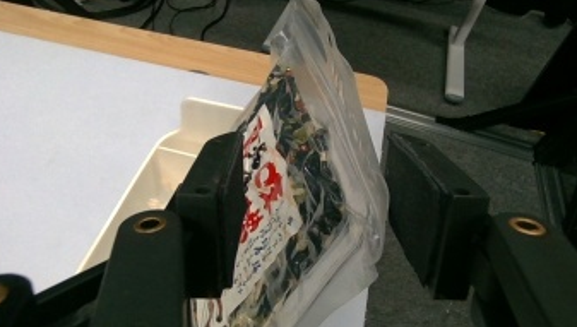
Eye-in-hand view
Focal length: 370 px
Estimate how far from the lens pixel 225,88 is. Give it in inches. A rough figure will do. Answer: 18 in.
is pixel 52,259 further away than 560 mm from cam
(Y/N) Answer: N.
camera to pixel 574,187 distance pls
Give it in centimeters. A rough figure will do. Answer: 119 cm.
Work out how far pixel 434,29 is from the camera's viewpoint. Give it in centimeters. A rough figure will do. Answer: 163 cm.
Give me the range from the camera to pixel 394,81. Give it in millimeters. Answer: 1420 mm.
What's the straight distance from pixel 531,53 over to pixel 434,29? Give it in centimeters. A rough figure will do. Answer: 42 cm.
